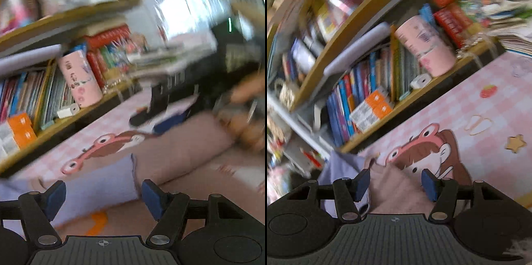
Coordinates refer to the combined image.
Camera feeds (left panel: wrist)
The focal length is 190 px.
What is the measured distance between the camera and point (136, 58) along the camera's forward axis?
24.91 inches

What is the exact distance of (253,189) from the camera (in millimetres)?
184

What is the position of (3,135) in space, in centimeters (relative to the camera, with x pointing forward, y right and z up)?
(40.0, -32.0, -0.6)

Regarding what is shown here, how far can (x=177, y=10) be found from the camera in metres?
1.25

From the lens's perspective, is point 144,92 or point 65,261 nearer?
point 65,261

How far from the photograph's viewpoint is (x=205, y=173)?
0.770ft

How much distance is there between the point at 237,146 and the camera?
0.829ft

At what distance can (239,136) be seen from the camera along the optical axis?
204 millimetres

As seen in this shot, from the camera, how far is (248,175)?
20.5 cm

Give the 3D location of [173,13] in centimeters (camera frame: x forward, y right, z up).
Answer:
(122.1, 33.9, 89.0)

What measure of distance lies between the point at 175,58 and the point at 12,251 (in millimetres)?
546

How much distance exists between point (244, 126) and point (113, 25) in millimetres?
638

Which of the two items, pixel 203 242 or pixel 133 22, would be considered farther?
pixel 133 22

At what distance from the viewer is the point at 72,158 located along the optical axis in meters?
0.39

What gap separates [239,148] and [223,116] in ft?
0.24

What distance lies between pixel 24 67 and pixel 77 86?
6.44 inches

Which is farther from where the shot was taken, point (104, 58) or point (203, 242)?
point (104, 58)

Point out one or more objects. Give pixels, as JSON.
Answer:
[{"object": "lavender garment", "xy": [96, 191]}, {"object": "dusty-pink garment", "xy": [181, 155]}]
